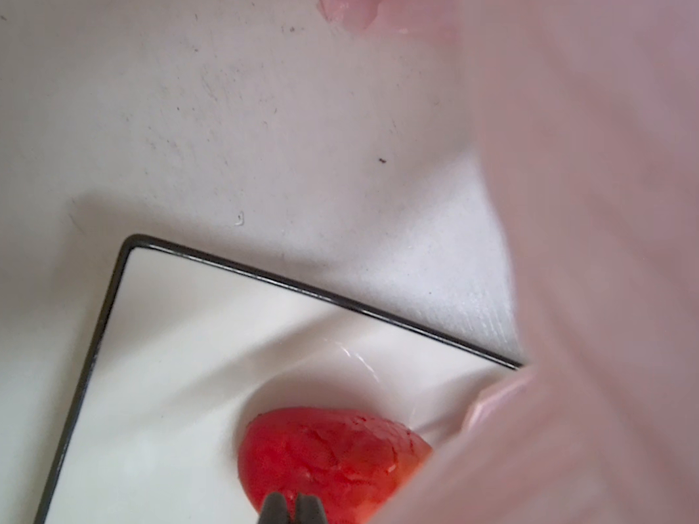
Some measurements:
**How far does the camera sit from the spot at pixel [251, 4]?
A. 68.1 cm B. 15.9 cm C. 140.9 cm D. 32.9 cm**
B

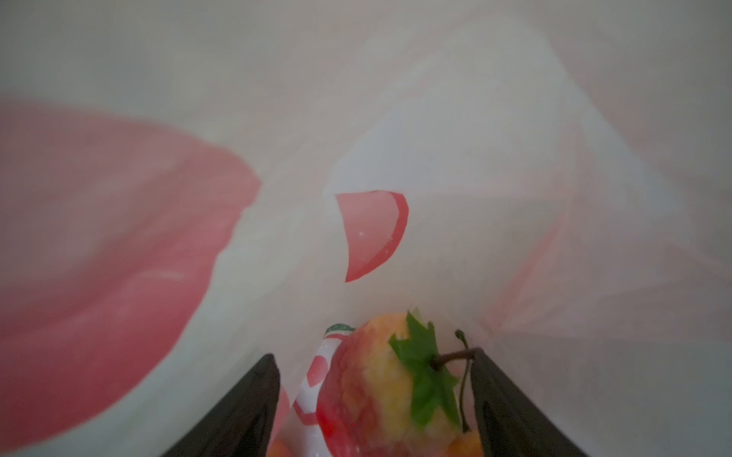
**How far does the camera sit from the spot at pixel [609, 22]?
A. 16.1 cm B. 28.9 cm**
A

